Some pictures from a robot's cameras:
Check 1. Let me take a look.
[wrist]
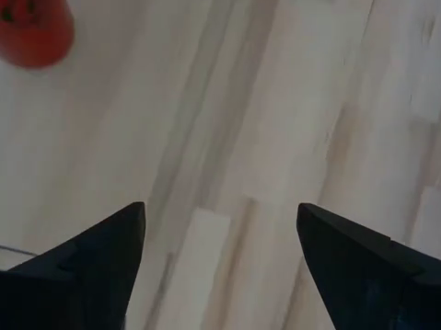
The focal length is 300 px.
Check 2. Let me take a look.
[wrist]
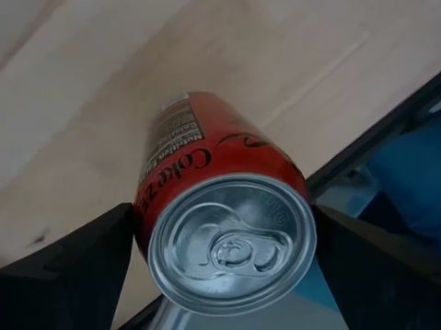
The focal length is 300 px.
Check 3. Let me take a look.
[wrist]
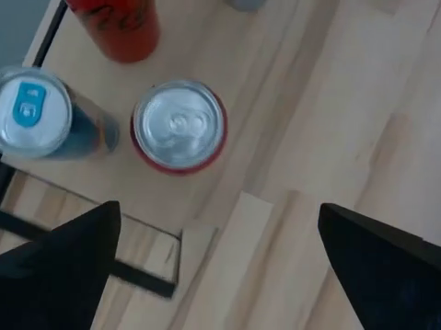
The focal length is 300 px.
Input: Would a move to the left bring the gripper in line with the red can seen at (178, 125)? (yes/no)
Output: yes
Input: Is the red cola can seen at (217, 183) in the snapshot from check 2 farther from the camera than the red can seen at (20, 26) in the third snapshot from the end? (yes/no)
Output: no
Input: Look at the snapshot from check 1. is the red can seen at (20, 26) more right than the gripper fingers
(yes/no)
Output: no
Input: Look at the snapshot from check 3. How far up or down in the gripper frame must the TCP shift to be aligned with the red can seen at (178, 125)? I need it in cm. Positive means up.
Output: 1.7
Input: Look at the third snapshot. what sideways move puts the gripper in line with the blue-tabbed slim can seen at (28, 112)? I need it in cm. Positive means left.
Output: 10.8
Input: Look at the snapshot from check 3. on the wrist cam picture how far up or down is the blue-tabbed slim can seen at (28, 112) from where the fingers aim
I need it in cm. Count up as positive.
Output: 2.8
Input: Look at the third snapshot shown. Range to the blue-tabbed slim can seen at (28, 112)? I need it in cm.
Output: 16.7
